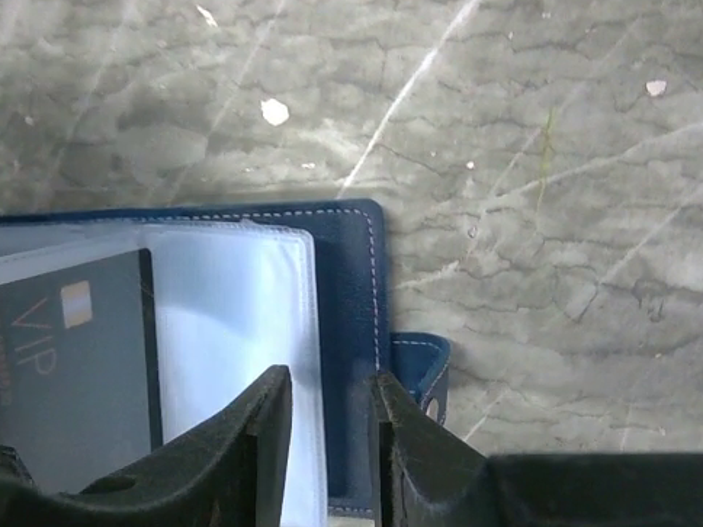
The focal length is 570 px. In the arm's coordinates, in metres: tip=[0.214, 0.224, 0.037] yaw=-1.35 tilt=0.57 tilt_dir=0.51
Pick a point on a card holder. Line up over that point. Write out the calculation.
Card holder: at (360, 347)
Going straight down, the gripper lands at: (354, 343)
Error right in the picture ≈ 0.003 m
Error up in the picture ≈ -0.002 m
Picture right, in the arm's axes = (cos(yaw), sin(yaw)) = (cos(-1.35), sin(-1.35)) = (0.219, -0.976)
Picture up, in the arm's axes = (-sin(yaw), cos(yaw)) = (0.976, 0.219)
Move = error right * picture right + error up * picture up = 0.003 * (0.219, -0.976) + (-0.002) * (0.976, 0.219) = (-0.001, -0.003) m
New position = tip + move = (0.214, 0.224) + (-0.001, -0.003) = (0.213, 0.221) m
Distance to move = sqrt((-0.001)^2 + (-0.003)^2) = 0.003 m
Lined up before moving (within 0.02 m)? 0.003 < 0.02, so yes
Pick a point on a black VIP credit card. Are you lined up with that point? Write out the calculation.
Black VIP credit card: at (64, 337)
Going straight down, the gripper lands at: (354, 343)
Error right in the picture ≈ -0.071 m
Error up in the picture ≈ 0.009 m
Picture right, in the arm's axes = (cos(yaw), sin(yaw)) = (cos(-1.35), sin(-1.35)) = (0.219, -0.976)
Picture up, in the arm's axes = (-sin(yaw), cos(yaw)) = (0.976, 0.219)
Move = error right * picture right + error up * picture up = -0.071 * (0.219, -0.976) + 0.009 * (0.976, 0.219) = (-0.007, 0.071) m
New position = tip + move = (0.214, 0.224) + (-0.007, 0.071) = (0.207, 0.295) m
Distance to move = sqrt((-0.007)^2 + 0.071^2) = 0.071 m
Lined up (within 0.02 m)? 0.071 >= 0.02, so no
